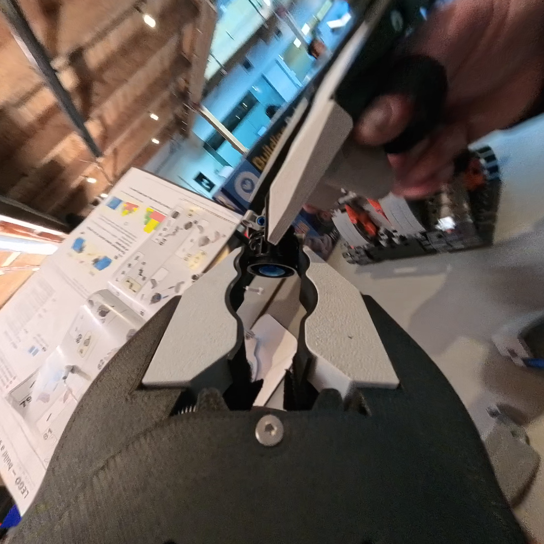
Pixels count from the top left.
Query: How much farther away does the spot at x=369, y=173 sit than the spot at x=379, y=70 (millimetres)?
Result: 21 millimetres
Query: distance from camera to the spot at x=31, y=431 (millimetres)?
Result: 284 millimetres
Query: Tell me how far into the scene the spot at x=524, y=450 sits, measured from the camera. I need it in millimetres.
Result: 131 millimetres
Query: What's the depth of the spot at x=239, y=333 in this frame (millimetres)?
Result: 76 millimetres
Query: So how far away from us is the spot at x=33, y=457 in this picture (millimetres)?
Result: 273 millimetres
